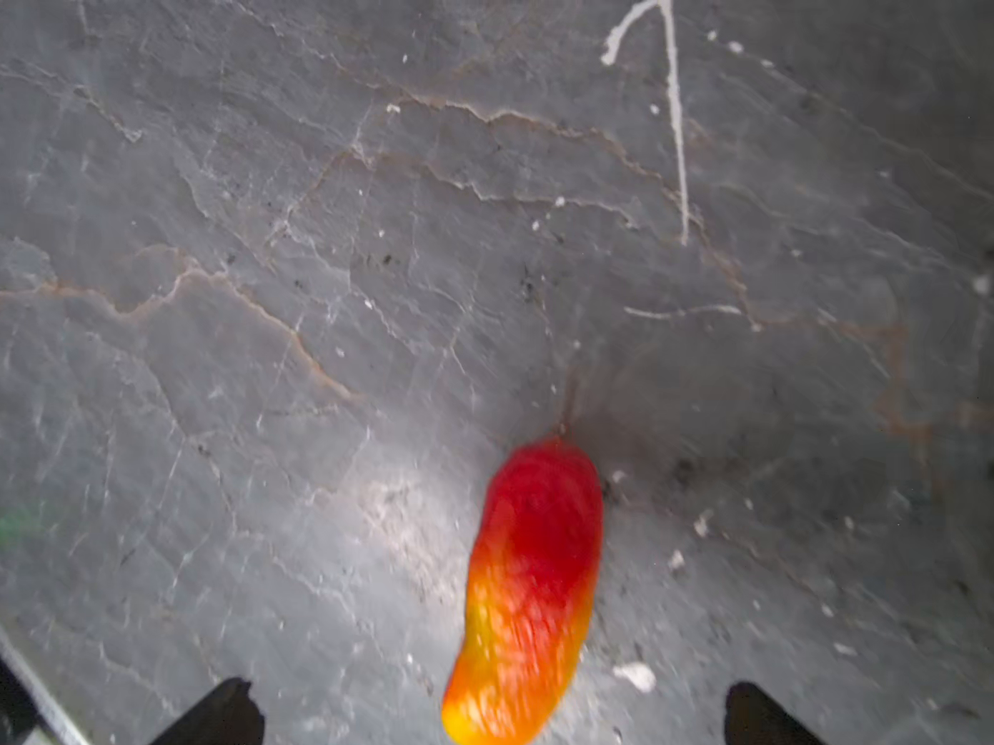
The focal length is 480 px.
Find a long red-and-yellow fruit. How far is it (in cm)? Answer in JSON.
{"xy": [537, 551], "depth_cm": 12.1}
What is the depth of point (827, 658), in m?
0.143
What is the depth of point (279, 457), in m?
0.176
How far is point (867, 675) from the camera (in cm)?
14.1
